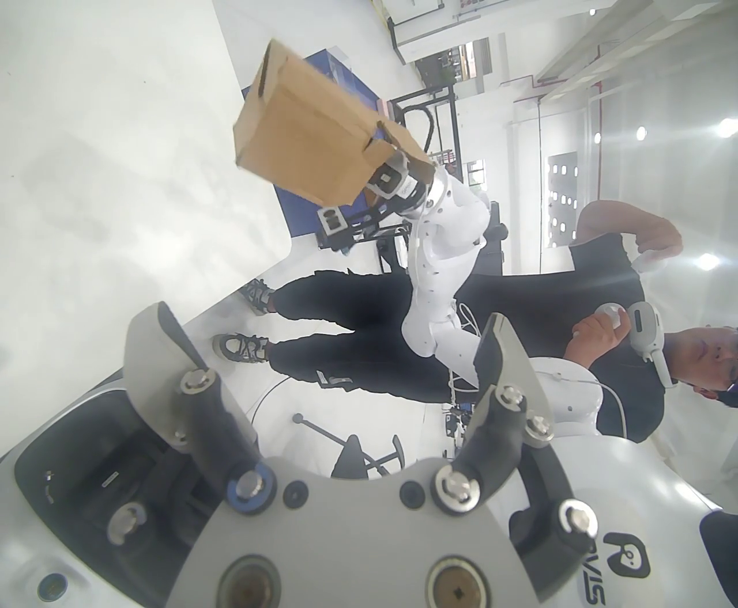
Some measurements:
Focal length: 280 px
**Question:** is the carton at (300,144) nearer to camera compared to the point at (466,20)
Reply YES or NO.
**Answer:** YES

